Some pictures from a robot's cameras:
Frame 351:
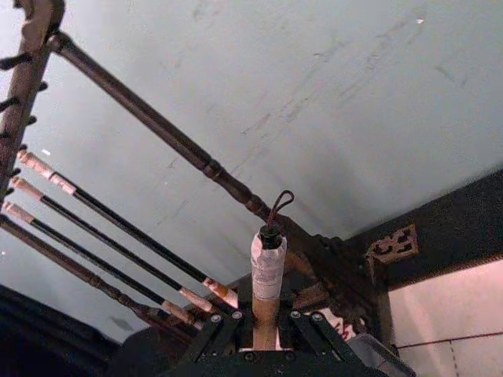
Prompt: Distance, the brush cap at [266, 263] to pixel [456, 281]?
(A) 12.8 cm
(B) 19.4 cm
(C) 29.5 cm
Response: B

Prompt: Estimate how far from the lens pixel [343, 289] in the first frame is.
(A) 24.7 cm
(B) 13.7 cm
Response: A

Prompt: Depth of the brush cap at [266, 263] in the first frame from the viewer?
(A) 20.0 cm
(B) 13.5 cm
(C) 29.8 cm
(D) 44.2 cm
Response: B

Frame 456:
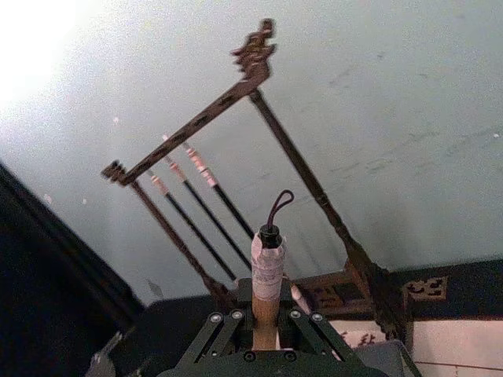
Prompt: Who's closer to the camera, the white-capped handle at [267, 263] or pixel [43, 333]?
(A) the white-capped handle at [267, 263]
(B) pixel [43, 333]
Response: A

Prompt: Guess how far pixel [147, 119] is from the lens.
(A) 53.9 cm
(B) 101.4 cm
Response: A

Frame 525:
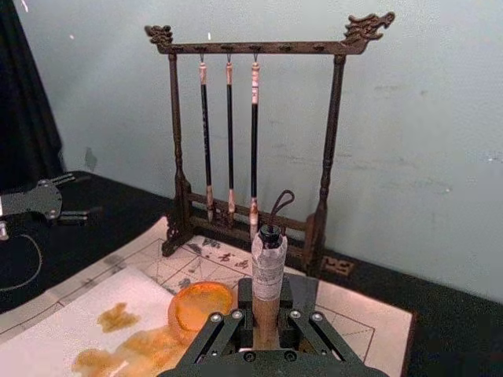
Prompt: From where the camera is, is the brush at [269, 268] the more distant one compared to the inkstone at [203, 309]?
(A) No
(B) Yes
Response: A

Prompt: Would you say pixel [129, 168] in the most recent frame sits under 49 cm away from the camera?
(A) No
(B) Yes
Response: A

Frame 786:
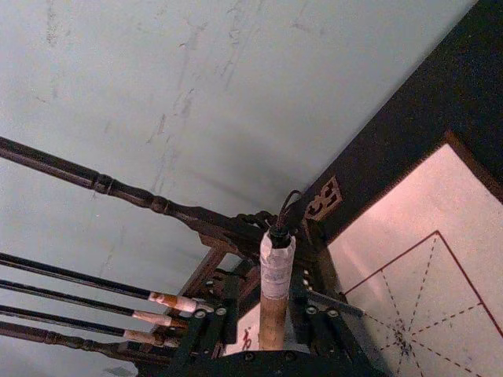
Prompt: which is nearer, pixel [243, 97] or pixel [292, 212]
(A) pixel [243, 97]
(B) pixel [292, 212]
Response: A

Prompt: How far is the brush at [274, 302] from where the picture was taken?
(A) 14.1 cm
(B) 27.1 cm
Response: A

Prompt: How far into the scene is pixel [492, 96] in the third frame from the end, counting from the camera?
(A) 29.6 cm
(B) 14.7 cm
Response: A

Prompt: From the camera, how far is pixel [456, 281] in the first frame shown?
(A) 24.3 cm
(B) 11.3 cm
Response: A

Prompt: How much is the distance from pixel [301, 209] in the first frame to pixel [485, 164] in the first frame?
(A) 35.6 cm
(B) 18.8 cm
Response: B

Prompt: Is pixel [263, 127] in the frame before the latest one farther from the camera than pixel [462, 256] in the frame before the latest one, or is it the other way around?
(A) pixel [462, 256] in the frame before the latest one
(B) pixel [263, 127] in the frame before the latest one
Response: B

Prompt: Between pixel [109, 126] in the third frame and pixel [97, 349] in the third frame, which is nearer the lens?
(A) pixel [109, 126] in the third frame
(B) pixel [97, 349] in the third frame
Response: B

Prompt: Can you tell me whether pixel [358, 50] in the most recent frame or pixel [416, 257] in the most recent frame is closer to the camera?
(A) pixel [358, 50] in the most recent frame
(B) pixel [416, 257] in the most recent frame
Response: B

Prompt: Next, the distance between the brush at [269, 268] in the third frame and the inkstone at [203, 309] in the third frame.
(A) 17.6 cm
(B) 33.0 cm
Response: B

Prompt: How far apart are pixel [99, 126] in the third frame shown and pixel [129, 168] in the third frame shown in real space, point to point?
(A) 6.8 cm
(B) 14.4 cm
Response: B

